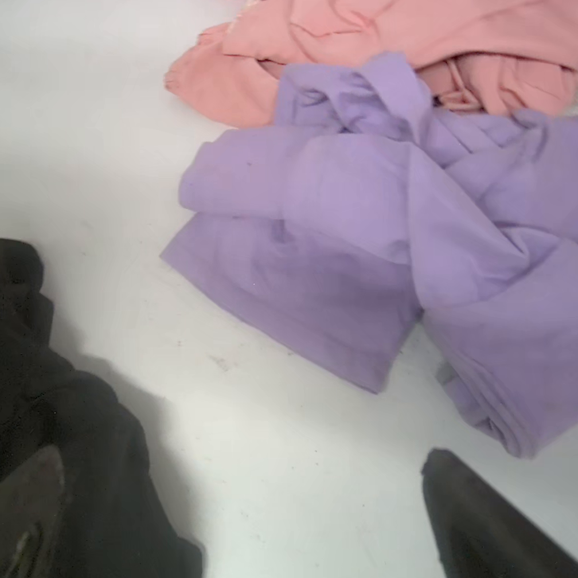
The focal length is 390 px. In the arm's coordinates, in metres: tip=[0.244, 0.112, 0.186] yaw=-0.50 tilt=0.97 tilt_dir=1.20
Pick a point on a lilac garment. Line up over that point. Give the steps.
Lilac garment: pixel (386, 209)
Going straight down, the gripper lands at: (283, 466)
Error right in the image: about 0.077 m
Error up in the image: about 0.134 m
Image right, in the arm's axes = (cos(yaw), sin(yaw)) = (cos(-0.50), sin(-0.50)) = (0.878, -0.479)
Image up, in the arm's axes = (-sin(yaw), cos(yaw)) = (0.479, 0.878)
Move = error right * image right + error up * image up = 0.077 * (0.878, -0.479) + 0.134 * (0.479, 0.878) = (0.132, 0.081) m
Goal = tip + move = (0.244, 0.112) + (0.132, 0.081) = (0.376, 0.193) m
Distance to move = sqrt(0.132^2 + 0.081^2) = 0.155 m
Lined up already (within 0.02 m)? 0.155 >= 0.02, so no
